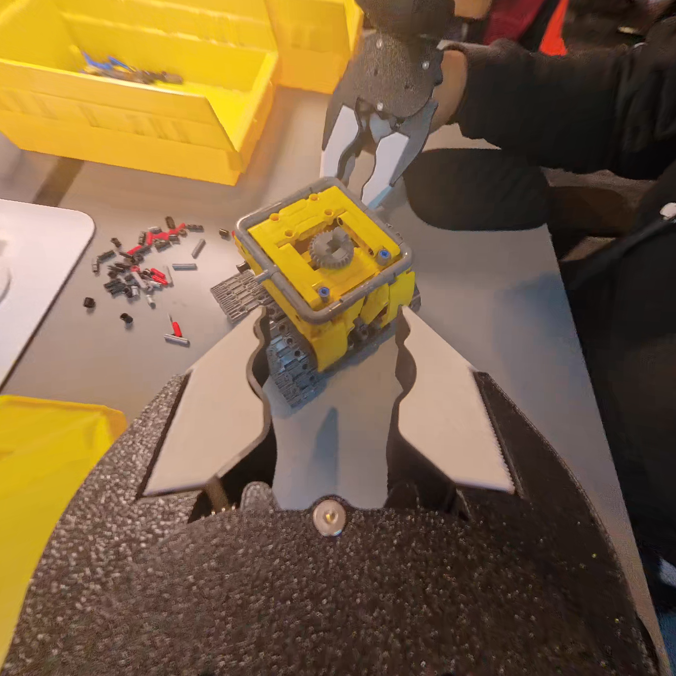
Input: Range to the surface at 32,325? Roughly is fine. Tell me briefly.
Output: About 26 cm from the camera.
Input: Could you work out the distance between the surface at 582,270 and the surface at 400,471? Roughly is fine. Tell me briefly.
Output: It comes to 39 cm.
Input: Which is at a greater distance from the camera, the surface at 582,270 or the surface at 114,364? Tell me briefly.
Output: That's the surface at 582,270.
